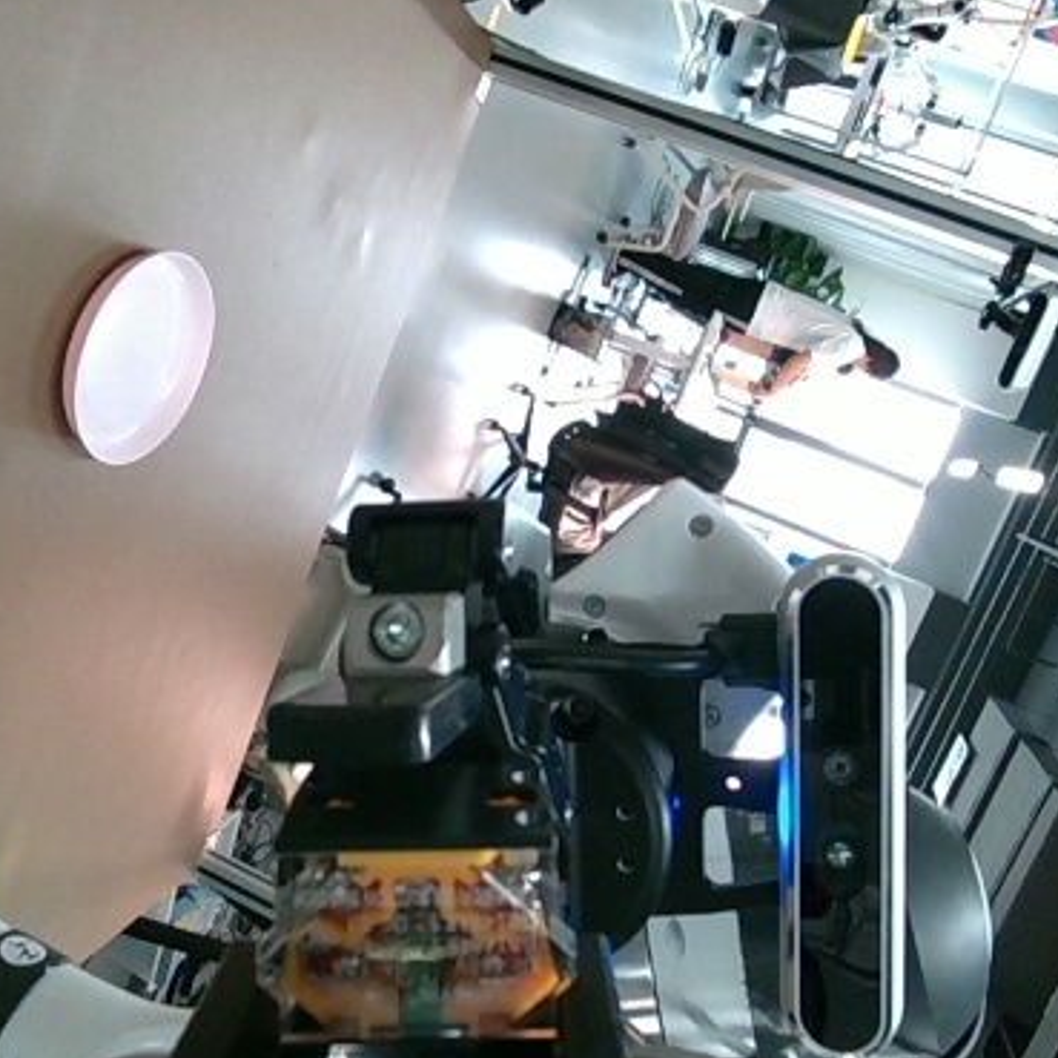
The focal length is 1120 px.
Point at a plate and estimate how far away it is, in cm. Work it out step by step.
Pixel: (139, 351)
Endpoints: (102, 459), (171, 252)
Size in pixels = √((171 − 102)² + (459 − 252)²) = 218 px
Real size ≈ 18.1 cm
Distance from the camera = focal length × real size / size in pixels = 1120 × 18.1 / 218 = 93.0 cm
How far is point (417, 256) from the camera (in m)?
1.46
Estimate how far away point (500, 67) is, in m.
1.38
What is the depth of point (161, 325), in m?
0.94
